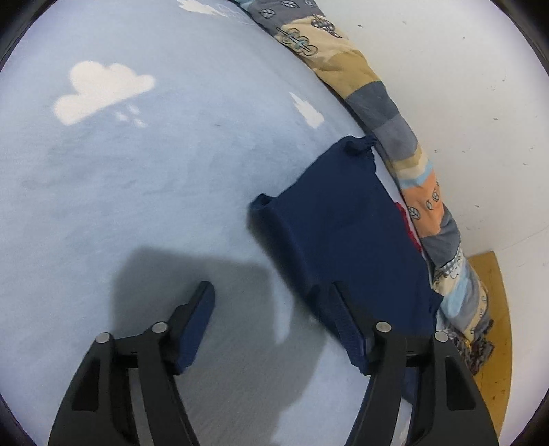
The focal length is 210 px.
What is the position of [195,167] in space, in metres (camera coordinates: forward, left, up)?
(0.149, 0.060, 0.048)

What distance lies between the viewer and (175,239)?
124 millimetres

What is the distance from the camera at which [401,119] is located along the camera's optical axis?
0.439 meters

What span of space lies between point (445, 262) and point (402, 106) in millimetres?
743

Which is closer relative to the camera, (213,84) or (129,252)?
(129,252)

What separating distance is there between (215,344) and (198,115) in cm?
18.8

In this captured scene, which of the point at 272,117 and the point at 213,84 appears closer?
the point at 213,84

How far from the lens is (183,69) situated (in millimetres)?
171

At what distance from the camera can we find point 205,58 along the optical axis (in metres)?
0.200

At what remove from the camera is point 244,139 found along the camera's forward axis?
0.633ft

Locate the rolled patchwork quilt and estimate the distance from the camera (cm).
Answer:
(395,120), 43.2 cm

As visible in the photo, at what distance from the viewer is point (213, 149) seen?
0.166m

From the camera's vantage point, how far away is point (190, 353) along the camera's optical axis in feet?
0.244

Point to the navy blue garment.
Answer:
(347, 226)

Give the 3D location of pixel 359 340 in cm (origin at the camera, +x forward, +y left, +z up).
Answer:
(7.0, -3.4, -4.3)

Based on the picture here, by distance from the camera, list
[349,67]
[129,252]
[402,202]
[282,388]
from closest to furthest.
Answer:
[129,252] → [282,388] → [349,67] → [402,202]

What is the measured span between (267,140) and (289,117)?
8.5 cm

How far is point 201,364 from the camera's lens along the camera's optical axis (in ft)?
0.346

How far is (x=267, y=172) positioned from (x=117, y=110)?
0.496ft

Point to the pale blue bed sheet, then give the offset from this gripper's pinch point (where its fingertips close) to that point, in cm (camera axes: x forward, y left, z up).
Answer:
(172, 206), offset (-0.1, 6.7, 5.1)
